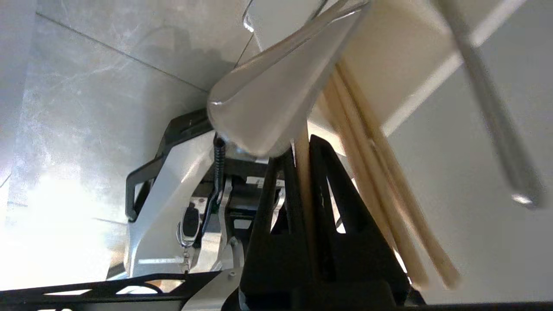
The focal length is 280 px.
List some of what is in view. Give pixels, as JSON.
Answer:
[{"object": "fork", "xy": [263, 95]}]

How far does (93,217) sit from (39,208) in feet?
0.501

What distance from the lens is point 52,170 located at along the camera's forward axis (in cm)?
81.5

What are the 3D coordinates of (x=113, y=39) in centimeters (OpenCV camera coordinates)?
(-37.3, -27.6, 63.8)

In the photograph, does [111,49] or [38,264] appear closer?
[111,49]

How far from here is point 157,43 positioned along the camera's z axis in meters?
0.658

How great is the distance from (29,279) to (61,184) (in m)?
0.548

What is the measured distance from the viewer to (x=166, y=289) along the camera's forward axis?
38.1 cm

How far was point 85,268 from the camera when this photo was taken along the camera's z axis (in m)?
1.114

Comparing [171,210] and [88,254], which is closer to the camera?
[171,210]

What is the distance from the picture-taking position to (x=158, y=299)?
1.135 ft

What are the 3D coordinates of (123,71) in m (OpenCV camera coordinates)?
(-0.374, -0.216, 0.684)

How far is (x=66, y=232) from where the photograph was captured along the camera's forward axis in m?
0.975

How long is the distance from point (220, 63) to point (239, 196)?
34.3cm

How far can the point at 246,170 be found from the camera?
0.615m

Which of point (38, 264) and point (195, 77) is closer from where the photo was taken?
point (195, 77)

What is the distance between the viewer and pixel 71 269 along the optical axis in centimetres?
110.0

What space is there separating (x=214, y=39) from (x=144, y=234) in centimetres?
50.4
